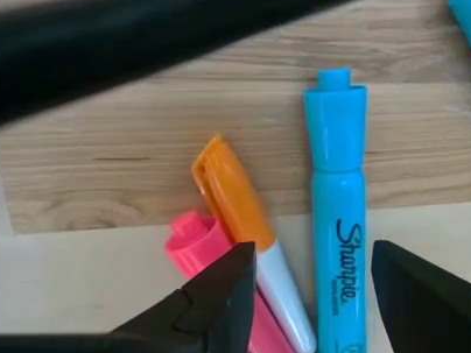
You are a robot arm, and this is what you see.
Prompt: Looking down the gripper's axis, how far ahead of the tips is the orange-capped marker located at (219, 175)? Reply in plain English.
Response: Along where the gripper points, the separation between its tips and the orange-capped marker located at (219, 175) is 9 mm.

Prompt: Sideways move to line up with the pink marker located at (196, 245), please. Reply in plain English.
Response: The lateral shift required before the jaws line up with the pink marker located at (196, 245) is 35 mm left.

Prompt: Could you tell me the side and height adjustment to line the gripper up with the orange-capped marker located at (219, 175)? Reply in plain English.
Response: Relative to where the gripper currently aims, the orange-capped marker located at (219, 175) lies 29 mm left and 23 mm up.

